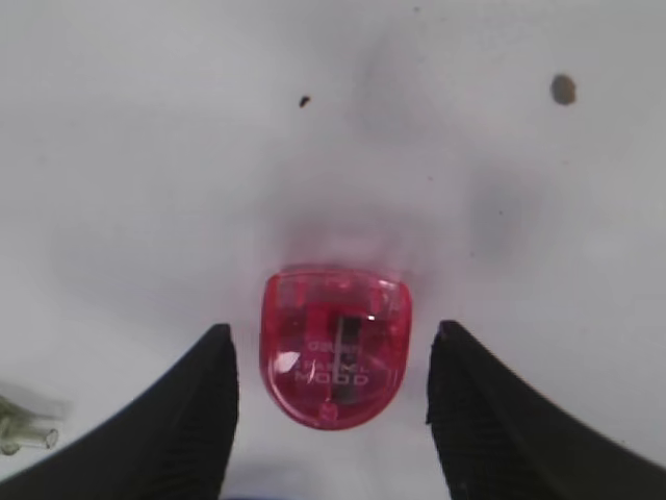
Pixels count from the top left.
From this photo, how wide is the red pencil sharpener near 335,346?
3.7 centimetres, roughly.
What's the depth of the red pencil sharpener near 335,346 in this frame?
Close to 12.1 centimetres.
